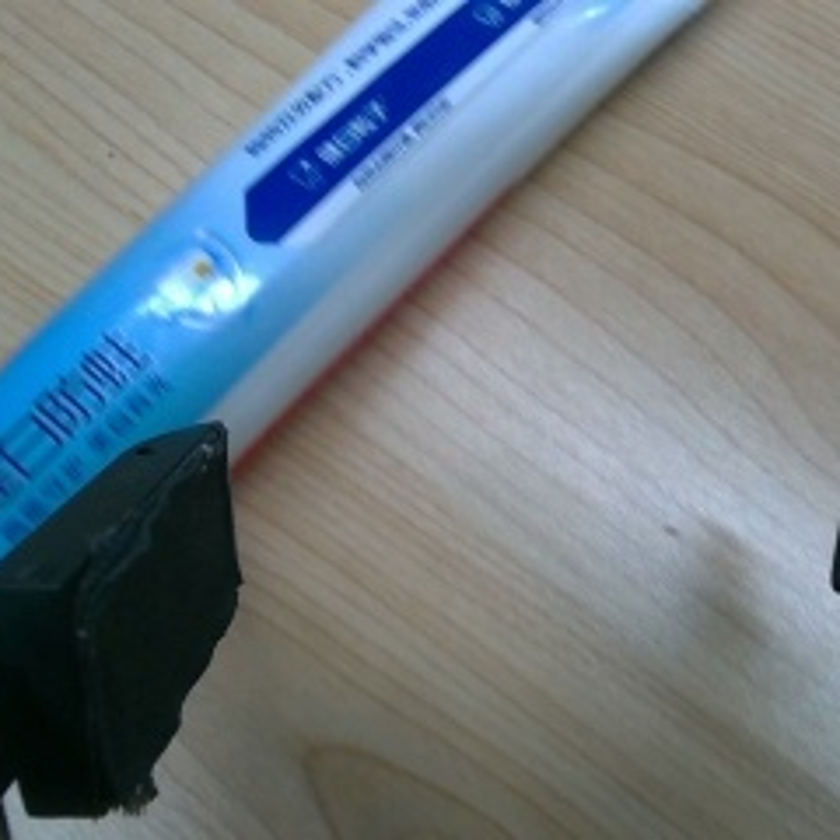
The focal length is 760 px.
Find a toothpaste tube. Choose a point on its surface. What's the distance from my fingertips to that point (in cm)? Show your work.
Where the fingertips would meet: at (527, 463), depth ≈ 11.2 cm
Toothpaste tube: at (456, 82), depth ≈ 13.3 cm
Ahead = object depth − fingertip depth = 13.3 − 11.2 = 2.1 cm
Right of the fingertips ≈ -1.1 cm
Down from the fingertips ≈ -6.6 cm
Distance = √(ahead² + right² + down²) = √(2.1² + (-1.1)² + (-6.6)²) = 7.0 cm
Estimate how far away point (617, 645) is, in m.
0.128
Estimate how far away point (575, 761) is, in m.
0.123
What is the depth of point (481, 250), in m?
0.151
